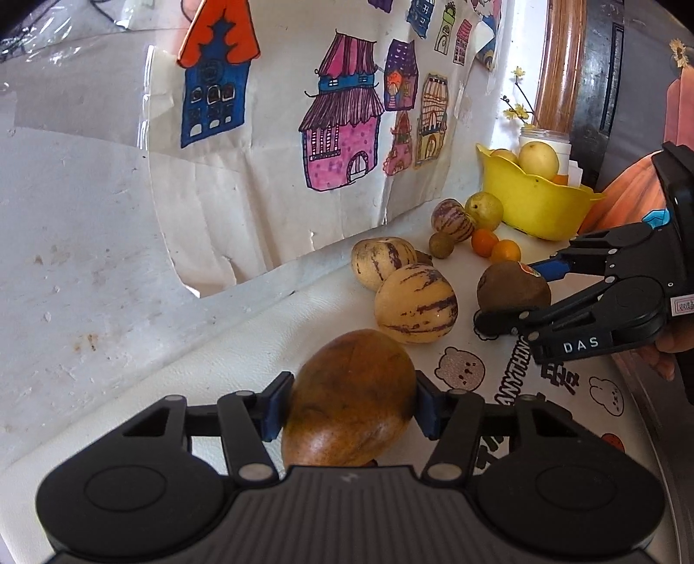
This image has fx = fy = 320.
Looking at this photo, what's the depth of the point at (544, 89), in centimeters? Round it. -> Close to 40cm.
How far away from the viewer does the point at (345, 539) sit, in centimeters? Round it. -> It's about 4cm away.
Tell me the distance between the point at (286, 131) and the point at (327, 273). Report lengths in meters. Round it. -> It comes to 0.12m.
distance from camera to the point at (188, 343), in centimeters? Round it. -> Somewhere near 18cm.
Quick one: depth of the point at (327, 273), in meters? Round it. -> The depth is 0.26m.
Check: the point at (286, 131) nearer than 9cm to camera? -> no
